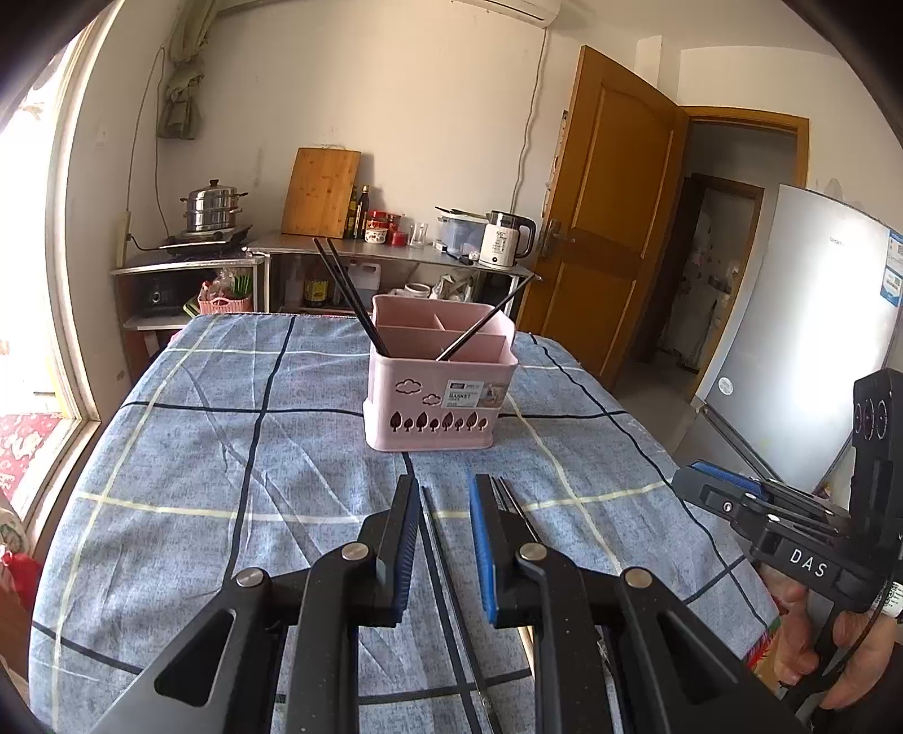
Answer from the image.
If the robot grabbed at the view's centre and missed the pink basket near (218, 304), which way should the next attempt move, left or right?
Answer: Left
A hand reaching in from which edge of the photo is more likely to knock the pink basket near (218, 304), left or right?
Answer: Left
